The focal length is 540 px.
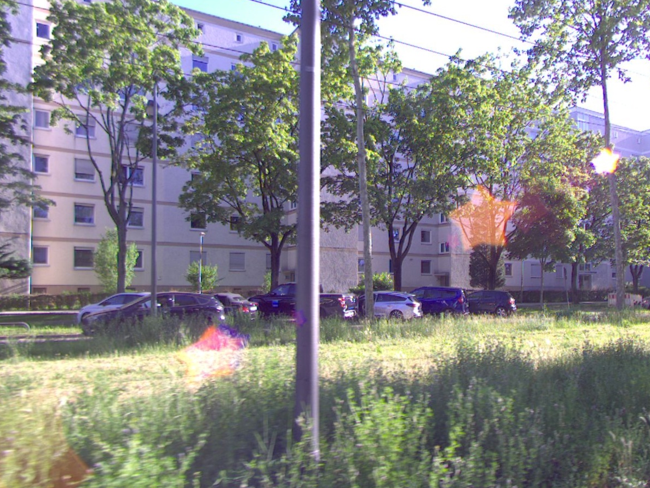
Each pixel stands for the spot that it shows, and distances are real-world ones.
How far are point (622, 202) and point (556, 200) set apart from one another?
6.92 metres

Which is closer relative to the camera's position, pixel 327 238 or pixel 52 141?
pixel 52 141

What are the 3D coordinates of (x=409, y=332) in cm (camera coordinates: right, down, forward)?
(223, 222, 1392)

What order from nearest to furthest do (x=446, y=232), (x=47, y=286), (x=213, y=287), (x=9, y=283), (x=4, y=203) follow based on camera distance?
1. (x=4, y=203)
2. (x=9, y=283)
3. (x=47, y=286)
4. (x=213, y=287)
5. (x=446, y=232)

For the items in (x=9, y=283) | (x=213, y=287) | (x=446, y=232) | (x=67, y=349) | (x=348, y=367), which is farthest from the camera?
(x=446, y=232)

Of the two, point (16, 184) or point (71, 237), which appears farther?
point (71, 237)

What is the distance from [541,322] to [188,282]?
28.8m

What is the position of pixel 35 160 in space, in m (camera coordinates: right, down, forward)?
(-20.20, -5.54, 40.40)

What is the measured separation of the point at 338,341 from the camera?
12551 mm

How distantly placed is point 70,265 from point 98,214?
3.64 meters

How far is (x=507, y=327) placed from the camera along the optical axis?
1547cm

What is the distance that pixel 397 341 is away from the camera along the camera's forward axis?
12.5m

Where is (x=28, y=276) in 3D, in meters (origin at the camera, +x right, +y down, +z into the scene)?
(-18.26, 1.99, 35.36)

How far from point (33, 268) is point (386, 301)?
2319 centimetres

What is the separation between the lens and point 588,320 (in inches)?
695

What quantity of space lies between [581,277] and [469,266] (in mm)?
18803

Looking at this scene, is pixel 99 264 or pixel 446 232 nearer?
pixel 99 264

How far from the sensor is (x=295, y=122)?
3.12 metres

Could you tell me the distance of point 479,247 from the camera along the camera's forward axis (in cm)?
3970

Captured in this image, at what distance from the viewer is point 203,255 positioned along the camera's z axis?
132 feet

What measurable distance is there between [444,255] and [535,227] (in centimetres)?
1812

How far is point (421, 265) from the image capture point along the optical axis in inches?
1934

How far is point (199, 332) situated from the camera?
1299 centimetres
